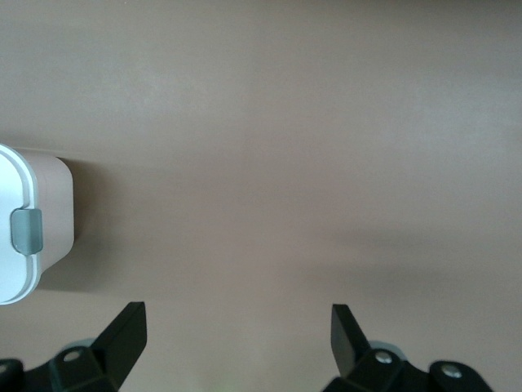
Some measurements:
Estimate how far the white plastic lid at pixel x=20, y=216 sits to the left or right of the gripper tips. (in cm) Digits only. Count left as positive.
+32.1
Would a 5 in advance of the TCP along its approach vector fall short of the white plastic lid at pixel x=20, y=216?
yep
